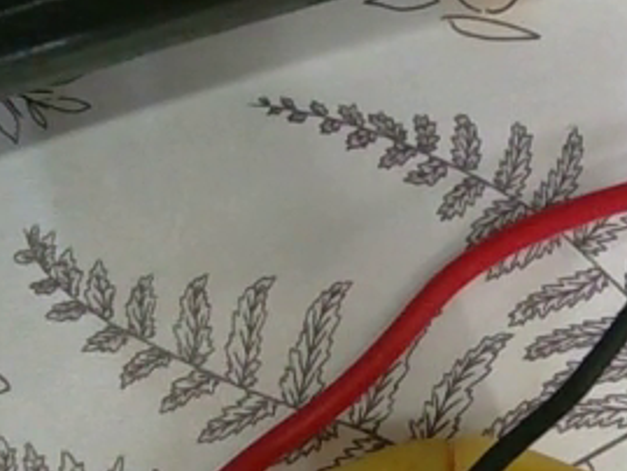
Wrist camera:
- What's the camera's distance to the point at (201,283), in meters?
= 0.099
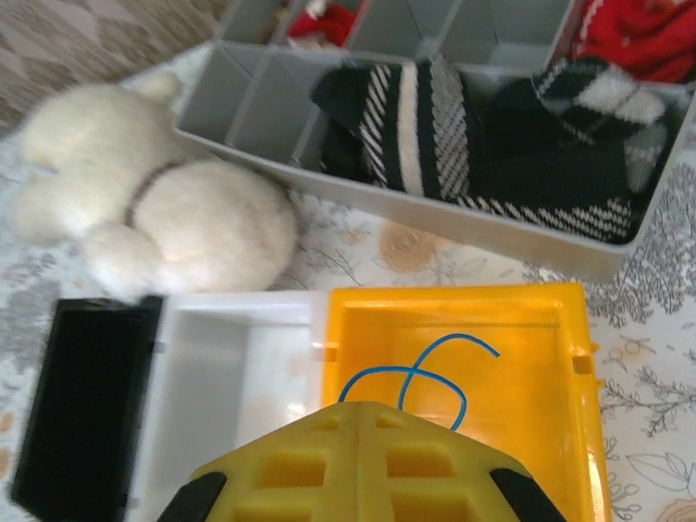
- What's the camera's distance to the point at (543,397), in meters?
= 0.237
